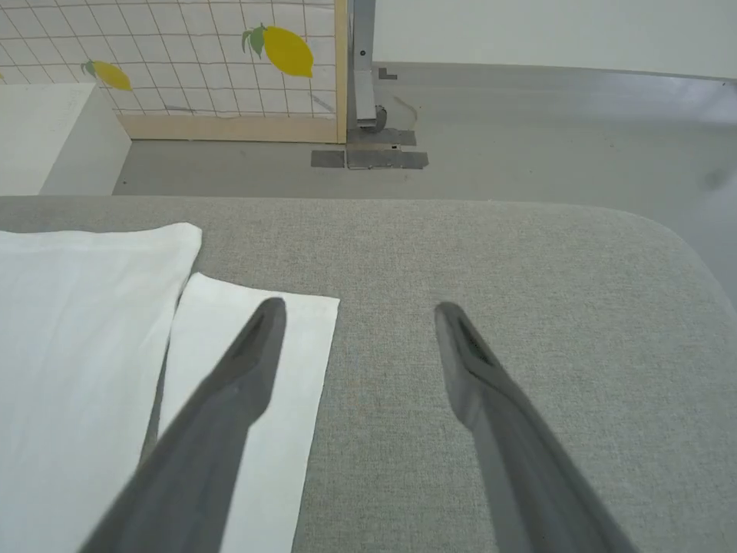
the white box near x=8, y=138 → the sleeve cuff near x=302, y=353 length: 752 mm
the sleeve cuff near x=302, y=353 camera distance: 225 mm
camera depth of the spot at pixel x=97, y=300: 233 mm
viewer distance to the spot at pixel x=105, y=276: 243 mm
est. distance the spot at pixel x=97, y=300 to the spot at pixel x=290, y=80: 598 mm
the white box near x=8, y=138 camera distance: 597 mm
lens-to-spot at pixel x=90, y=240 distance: 258 mm
